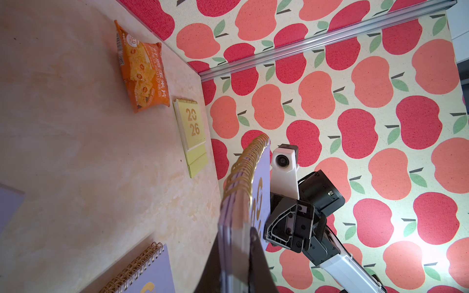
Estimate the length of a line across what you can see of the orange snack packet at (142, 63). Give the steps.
Physical size ~ 8.3 cm
Opposite edges: (120, 67), (162, 61)
Apparent size = sqrt((162 - 120)**2 + (67 - 61)**2) = 42 px
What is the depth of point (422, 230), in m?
0.614
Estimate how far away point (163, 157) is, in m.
0.374
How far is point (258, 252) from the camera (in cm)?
7.4
